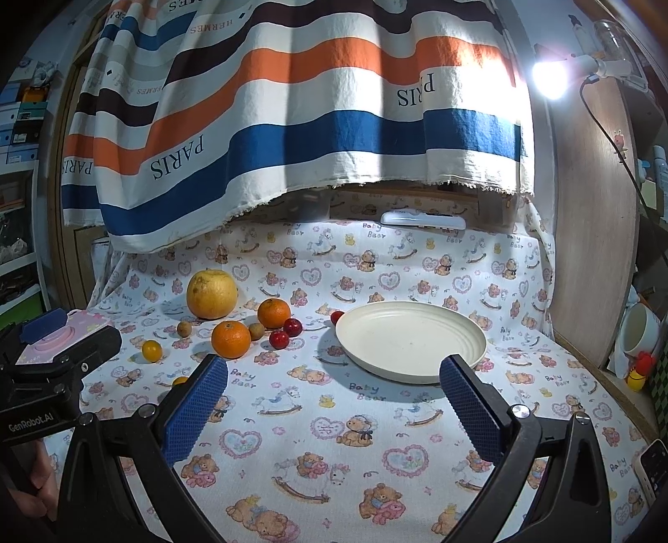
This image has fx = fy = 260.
distance from camera to the spot at column 423, row 87 (mm)? Tell me briefly.
Answer: About 297 millimeters from the camera.
Is the camera closer to the spot at column 442, row 476 than to the spot at column 446, row 282? (Y/N)
Answer: Y.
Find the distance between the spot at column 392, row 266 and the camera. Use mm. Tell me briefly.
Answer: 418 millimeters from the camera.
Please tell me the depth of the spot at column 474, row 473 as seen from the camera. Use mm. Tell me briefly.
Answer: About 131 millimeters.
Tell me the distance from the camera to the spot at column 480, row 445. Use mm. Tell me briefly.
Answer: 62 millimeters from the camera.
Checking: how far is the spot at column 440, row 73 from my camera right now (mm)? Tell me briefly.
Answer: 263 millimeters, roughly.
In three-dimensional space, how far apart are the spot at column 423, row 87 and the spot at column 392, row 266 (mm)? Tell me briefly.
Answer: Just about 305 millimeters.
